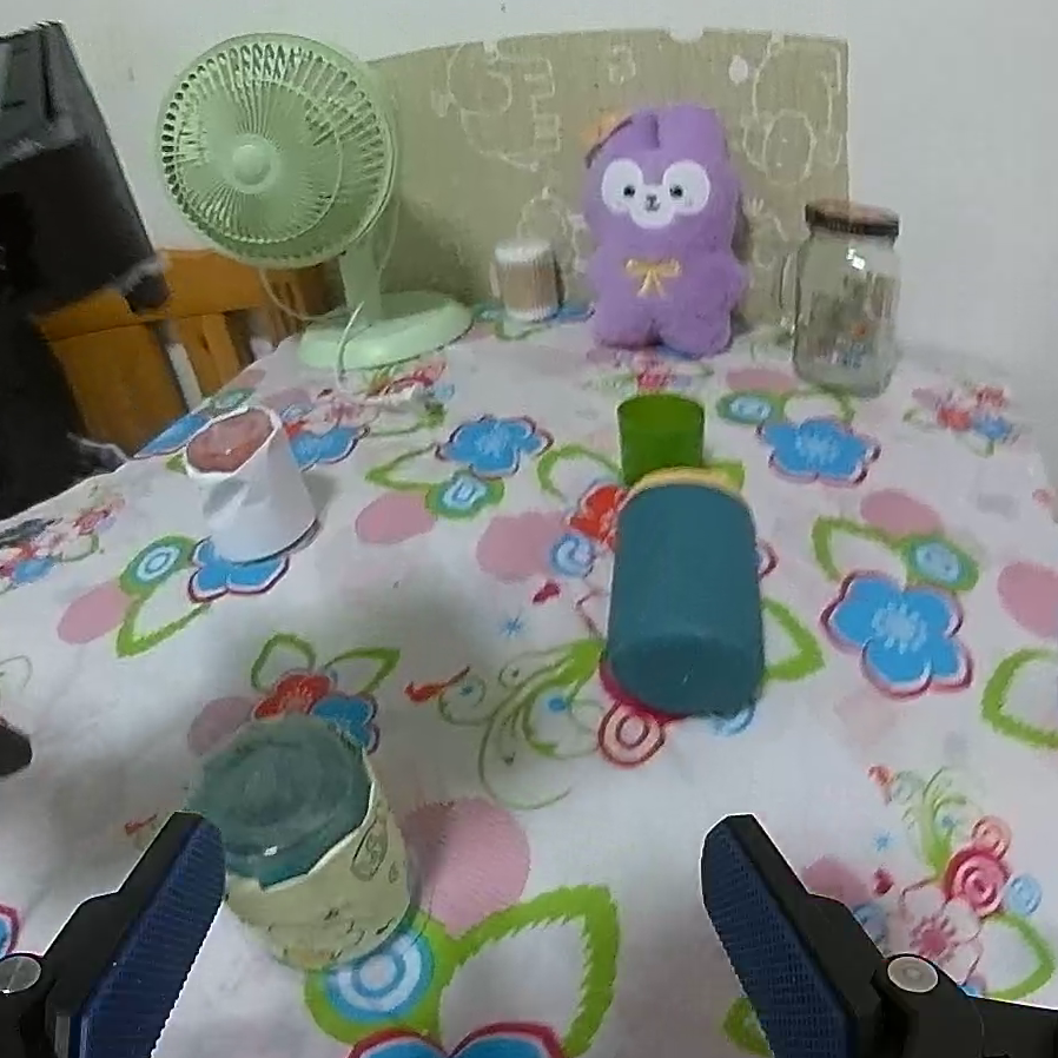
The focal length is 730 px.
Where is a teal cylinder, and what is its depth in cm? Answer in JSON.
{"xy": [686, 596], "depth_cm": 26.7}
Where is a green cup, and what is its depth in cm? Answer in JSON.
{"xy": [659, 434], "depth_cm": 37.5}
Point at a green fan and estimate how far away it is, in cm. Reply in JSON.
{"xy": [291, 172], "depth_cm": 46.2}
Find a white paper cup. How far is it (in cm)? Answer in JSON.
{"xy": [250, 490], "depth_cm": 38.3}
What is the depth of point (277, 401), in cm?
59.3
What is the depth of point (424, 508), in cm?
42.8
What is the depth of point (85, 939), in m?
0.076
